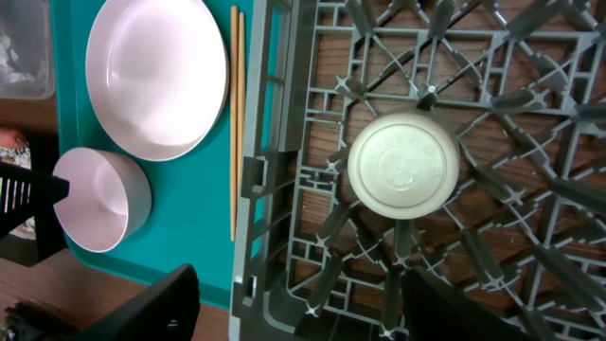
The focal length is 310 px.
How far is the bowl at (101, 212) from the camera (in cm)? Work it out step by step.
Actual span ≈ 11.4 cm
Edges: (102, 152), (102, 251)
Apparent span = 251 - 152 = 99 px
Depth = focal length * actual span / apparent span = 310 * 11.4 / 99 = 35.7 cm
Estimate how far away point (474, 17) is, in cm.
23.3
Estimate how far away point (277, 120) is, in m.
0.24
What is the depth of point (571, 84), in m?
0.21
